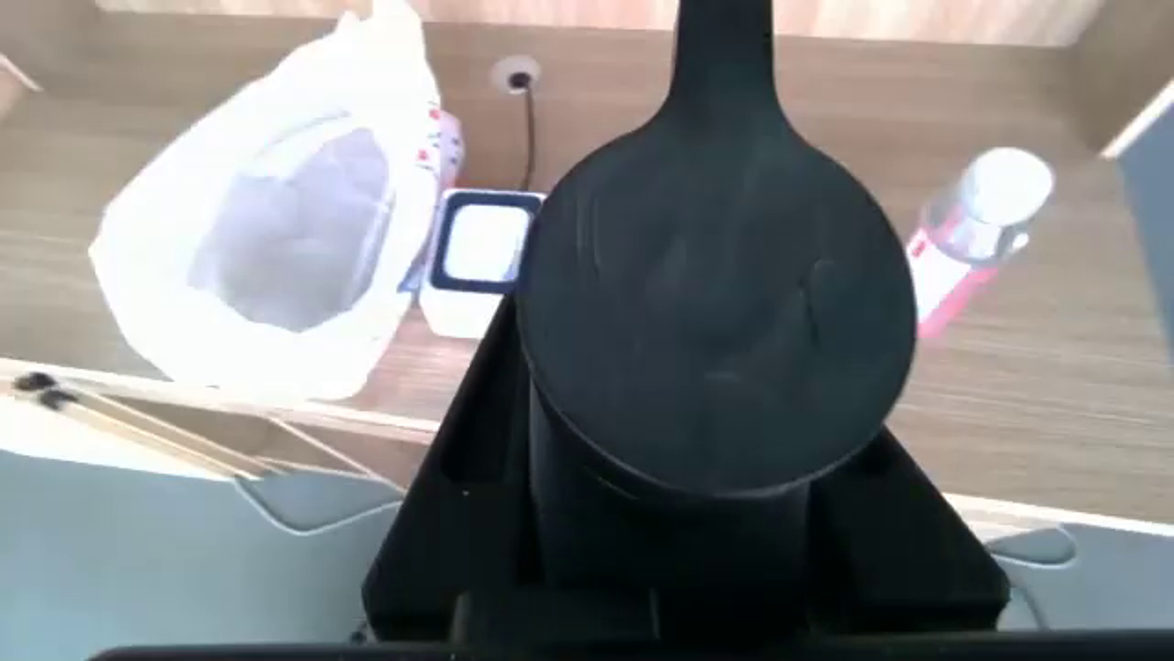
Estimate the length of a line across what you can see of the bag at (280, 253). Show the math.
Actual span ≈ 32.0 cm
Opposite edges: (145, 355), (456, 122)
Span in the image = √((456 − 145)² + (355 − 122)²) = 389 px
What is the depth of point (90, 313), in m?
0.545
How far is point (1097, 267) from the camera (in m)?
0.513
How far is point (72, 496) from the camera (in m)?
1.154
